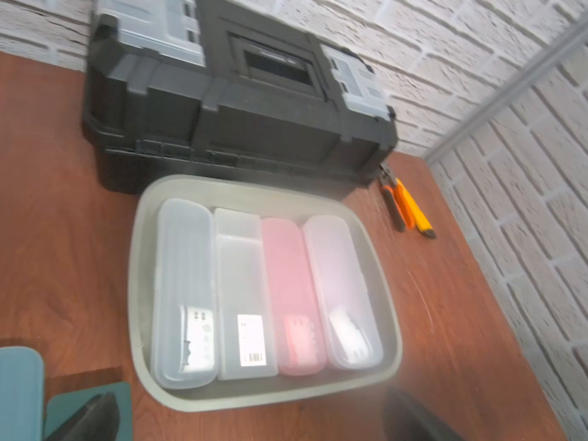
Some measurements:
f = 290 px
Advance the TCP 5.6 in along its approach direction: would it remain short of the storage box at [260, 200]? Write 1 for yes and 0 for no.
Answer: 1
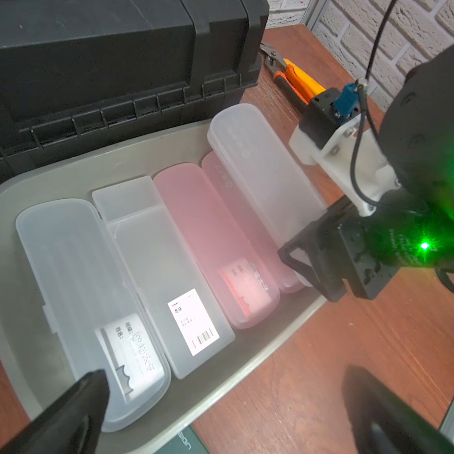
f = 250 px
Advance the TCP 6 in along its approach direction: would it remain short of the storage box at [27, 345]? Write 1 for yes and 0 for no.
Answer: 0
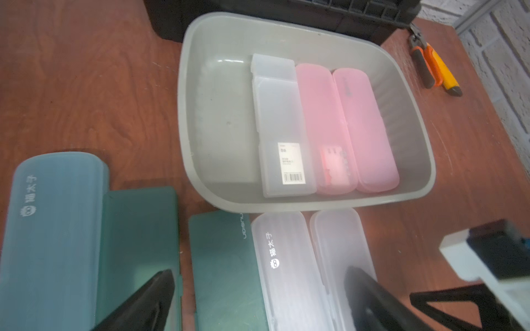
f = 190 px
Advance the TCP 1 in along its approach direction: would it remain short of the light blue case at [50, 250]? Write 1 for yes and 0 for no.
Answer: 1
